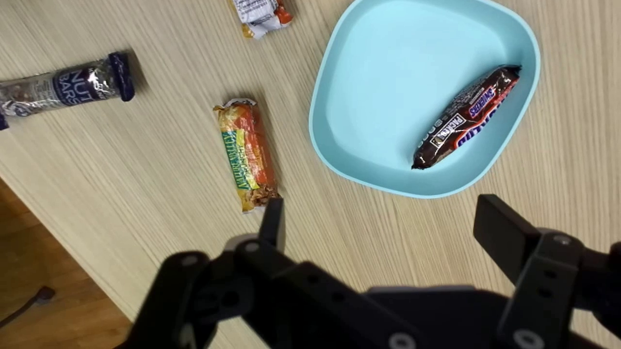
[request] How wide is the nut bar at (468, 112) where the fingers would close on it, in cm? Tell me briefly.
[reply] 3.7 cm or so.
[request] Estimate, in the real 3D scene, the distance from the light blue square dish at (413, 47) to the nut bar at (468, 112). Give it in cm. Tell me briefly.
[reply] roughly 7.8 cm
